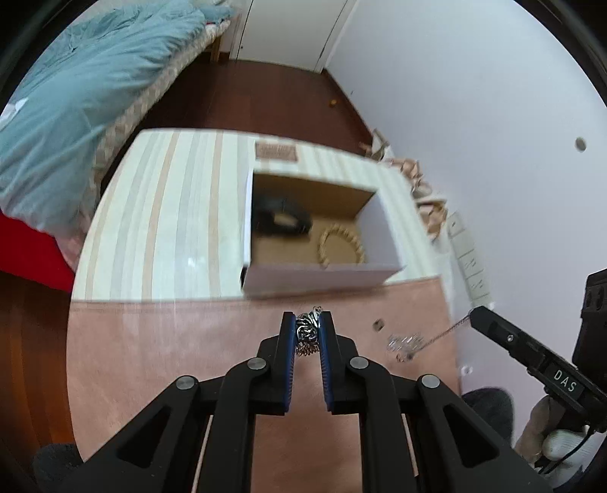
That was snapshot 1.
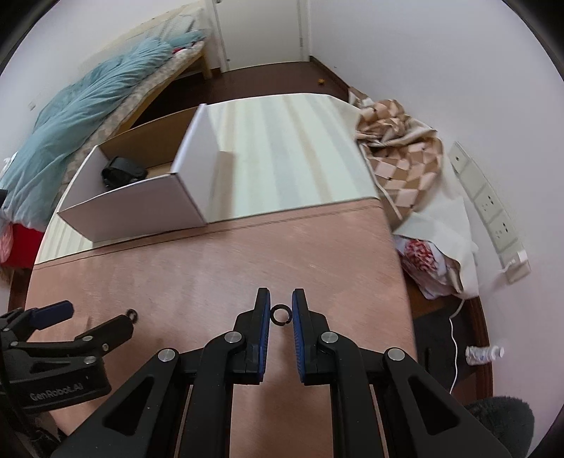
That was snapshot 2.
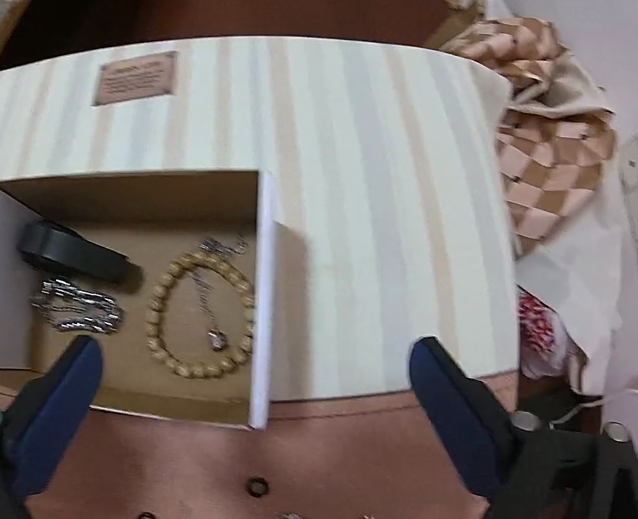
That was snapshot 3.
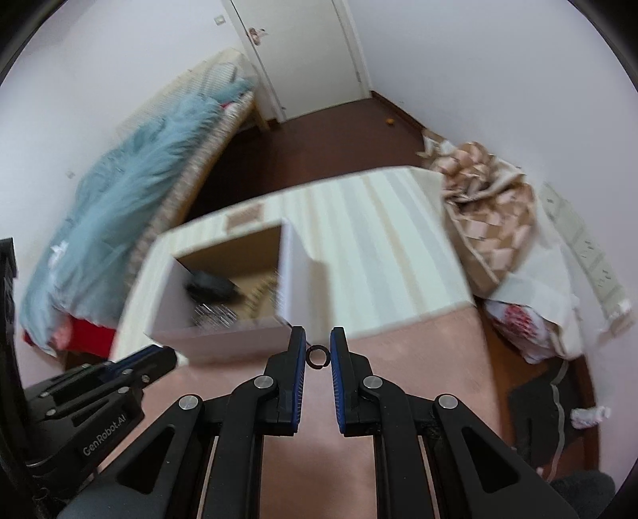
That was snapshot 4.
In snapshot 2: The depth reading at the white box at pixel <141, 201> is 15.6 cm.
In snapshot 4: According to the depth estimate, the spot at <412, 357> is 20.5 cm from the camera.
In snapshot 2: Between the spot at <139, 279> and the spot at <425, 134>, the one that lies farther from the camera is the spot at <425, 134>.
